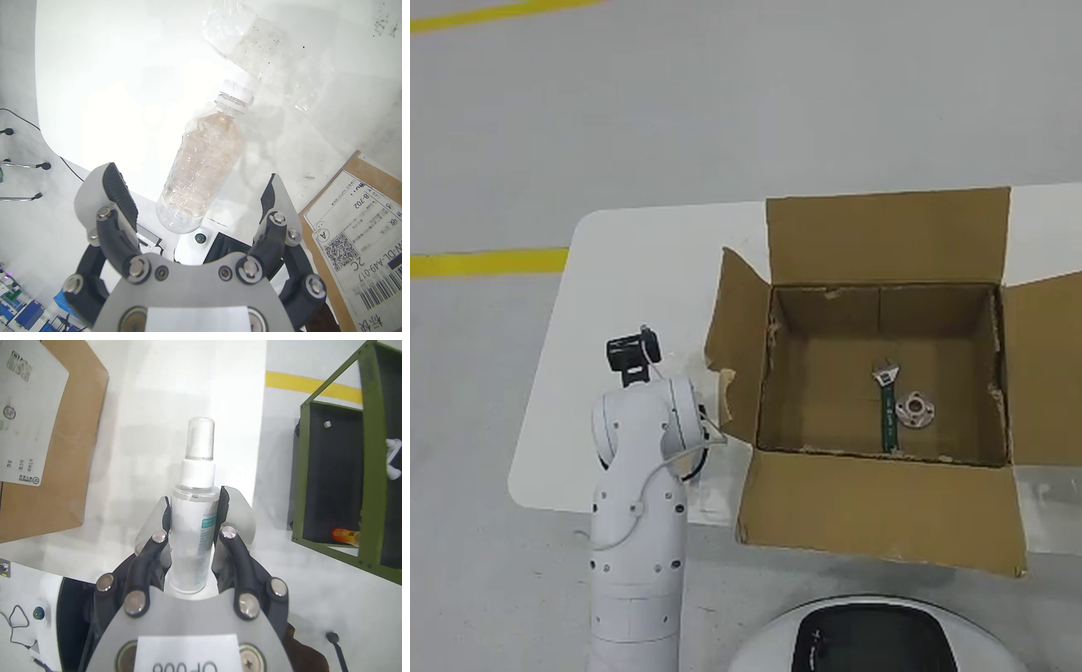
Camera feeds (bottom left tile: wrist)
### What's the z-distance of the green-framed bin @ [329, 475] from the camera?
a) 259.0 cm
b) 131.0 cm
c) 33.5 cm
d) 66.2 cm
d

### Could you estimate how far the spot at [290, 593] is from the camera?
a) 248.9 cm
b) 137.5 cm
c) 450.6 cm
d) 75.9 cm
d

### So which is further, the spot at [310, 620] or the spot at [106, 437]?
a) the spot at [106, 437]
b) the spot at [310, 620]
b

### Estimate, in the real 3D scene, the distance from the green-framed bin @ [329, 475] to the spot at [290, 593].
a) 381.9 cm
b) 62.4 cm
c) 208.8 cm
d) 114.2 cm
b

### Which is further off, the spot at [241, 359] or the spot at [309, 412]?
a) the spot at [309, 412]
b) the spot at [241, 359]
a

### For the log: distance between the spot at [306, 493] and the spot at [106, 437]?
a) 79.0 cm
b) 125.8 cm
a

